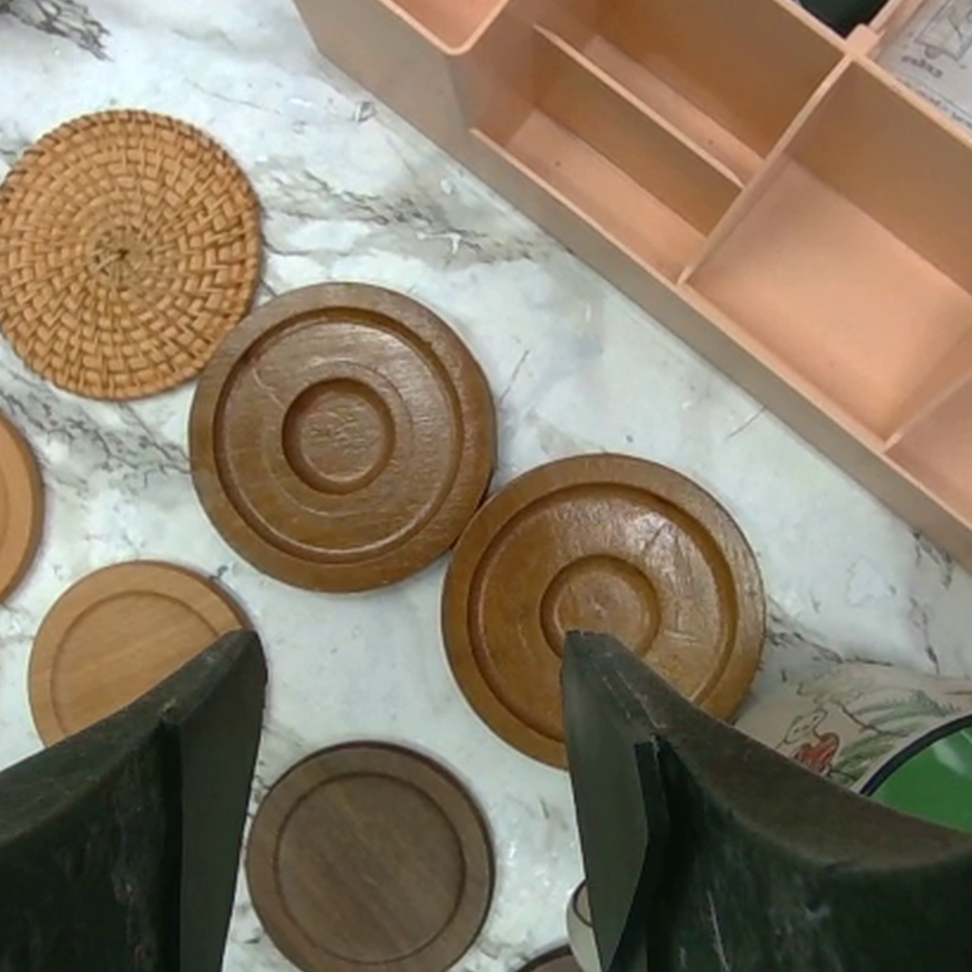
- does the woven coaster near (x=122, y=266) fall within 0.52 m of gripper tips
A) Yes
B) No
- A
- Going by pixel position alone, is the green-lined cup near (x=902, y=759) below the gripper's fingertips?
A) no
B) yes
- B
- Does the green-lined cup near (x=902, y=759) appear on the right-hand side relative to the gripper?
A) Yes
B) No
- A
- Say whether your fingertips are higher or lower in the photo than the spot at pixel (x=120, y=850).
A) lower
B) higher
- B
